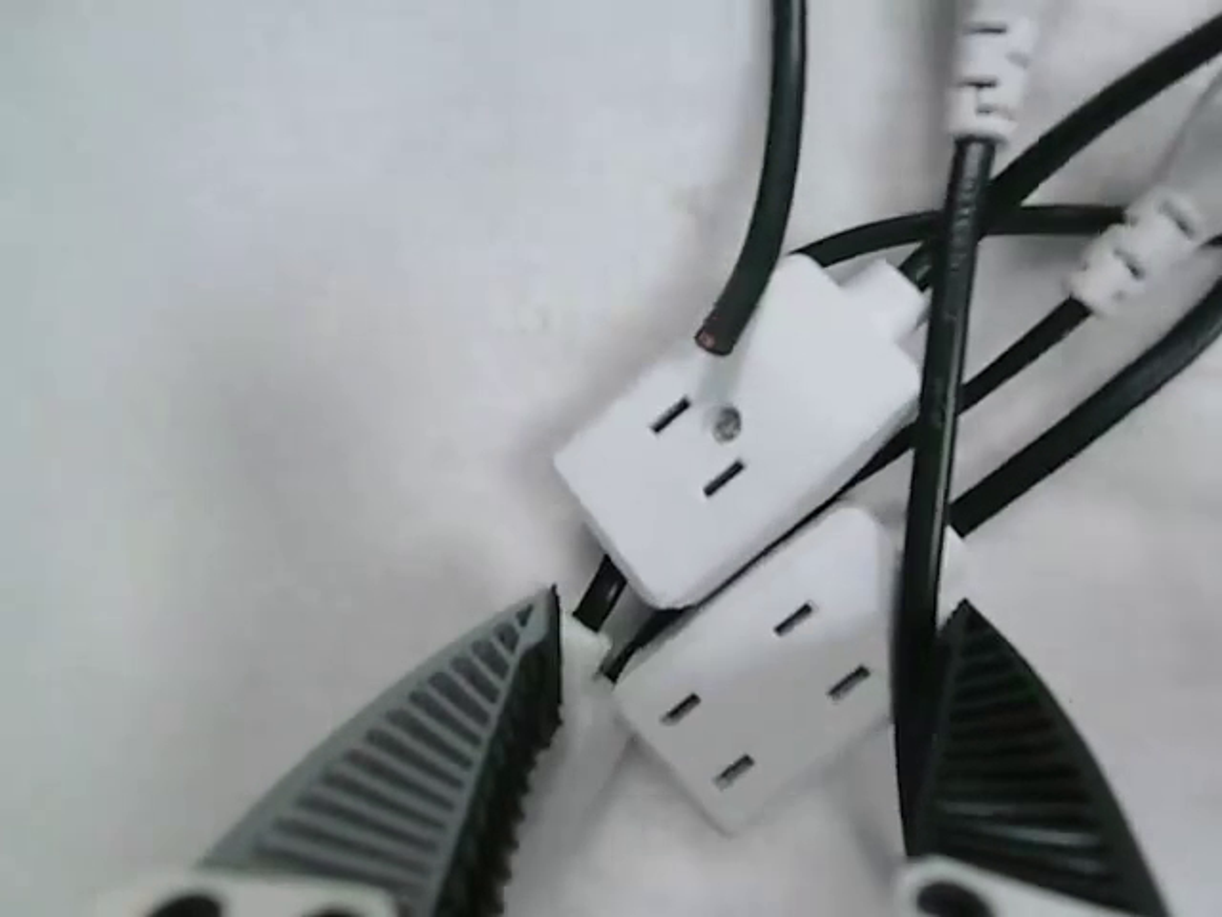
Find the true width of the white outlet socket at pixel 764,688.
3.0cm.
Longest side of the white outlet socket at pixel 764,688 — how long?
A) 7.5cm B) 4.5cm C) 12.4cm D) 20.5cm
B)
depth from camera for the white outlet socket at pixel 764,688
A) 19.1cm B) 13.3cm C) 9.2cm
B)
